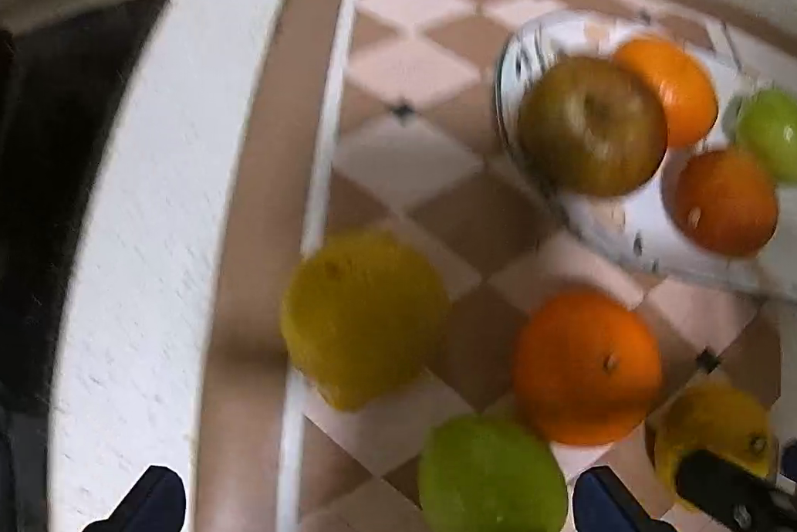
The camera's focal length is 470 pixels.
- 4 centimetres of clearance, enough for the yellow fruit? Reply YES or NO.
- NO.
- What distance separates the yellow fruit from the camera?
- Approx. 15.3 centimetres.
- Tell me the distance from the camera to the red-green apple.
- Approx. 15.3 centimetres.
